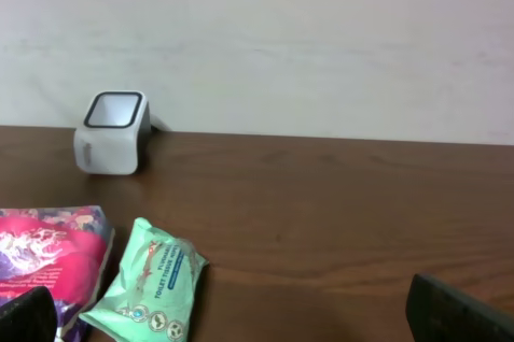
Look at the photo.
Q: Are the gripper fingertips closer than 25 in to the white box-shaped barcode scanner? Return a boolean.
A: True
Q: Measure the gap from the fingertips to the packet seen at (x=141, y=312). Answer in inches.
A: 6.6
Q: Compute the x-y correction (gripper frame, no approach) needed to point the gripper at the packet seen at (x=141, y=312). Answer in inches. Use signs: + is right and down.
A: (-2.3, 4.4)
